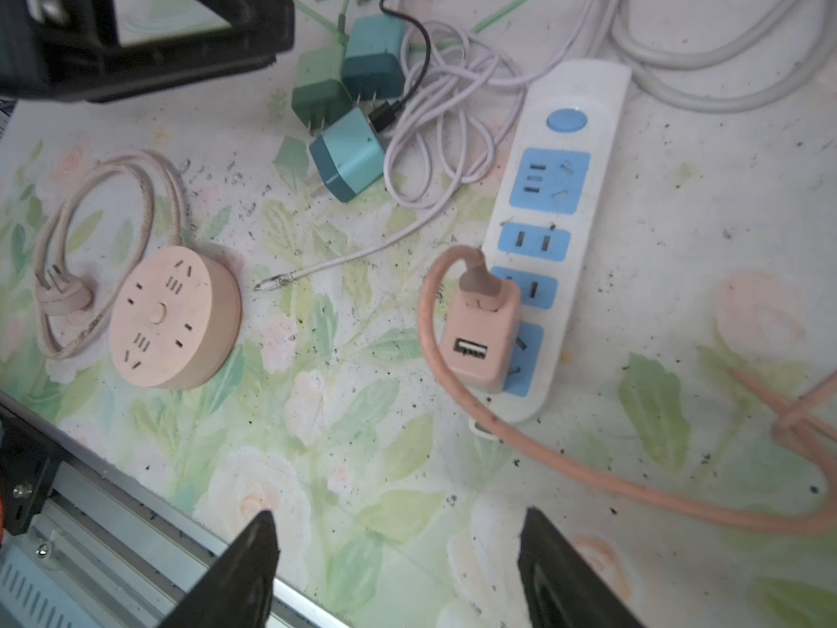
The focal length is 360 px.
<question>Measured horizontally, which is nearer the left border of the photo: the round pink socket at (171, 316) or the white power strip at (557, 204)?</question>
<answer>The round pink socket.</answer>
<question>If this scene were split into depth-ordered layers for compositing, would the layer for the pink charger plug at (479, 339) sit above the layer for the round pink socket at (171, 316)?</question>
<answer>Yes.</answer>
<question>When shrinking the frame from the left edge only, which survives the crop longest, the white power strip at (557, 204) or the round pink socket at (171, 316)?</question>
<answer>The white power strip.</answer>
<question>By the rule that equal-sized things look smaller with distance, which of two equal-sized objects at these positions would seem smallest, the round pink socket at (171, 316) or the pink charger plug at (479, 339)?</question>
<answer>The round pink socket.</answer>
